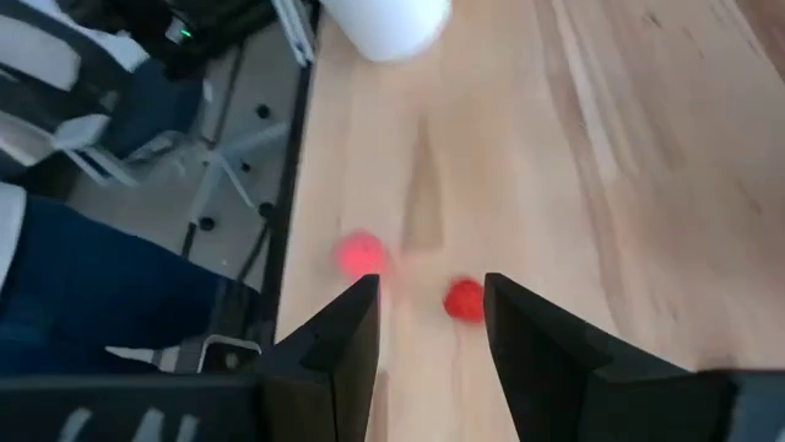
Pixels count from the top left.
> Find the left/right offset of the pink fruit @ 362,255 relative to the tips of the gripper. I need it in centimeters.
3.5 to the left
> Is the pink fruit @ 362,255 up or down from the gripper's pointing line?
down
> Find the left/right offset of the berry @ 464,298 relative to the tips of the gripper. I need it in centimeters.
2.2 to the right
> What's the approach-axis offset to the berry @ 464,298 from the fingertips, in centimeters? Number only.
8.5
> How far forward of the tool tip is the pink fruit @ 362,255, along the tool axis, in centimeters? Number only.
13.3
